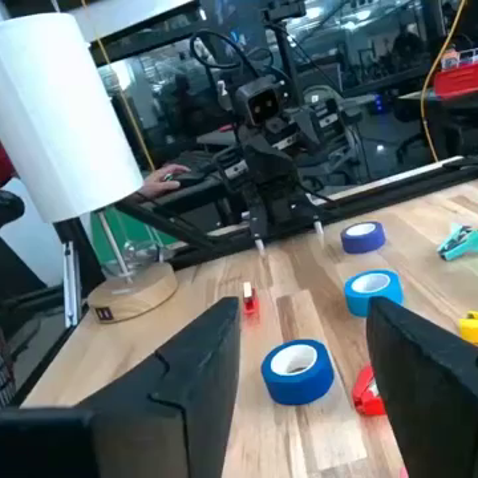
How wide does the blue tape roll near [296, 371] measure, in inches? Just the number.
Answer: 2.3
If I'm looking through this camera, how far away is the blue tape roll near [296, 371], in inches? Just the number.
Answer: 15.1
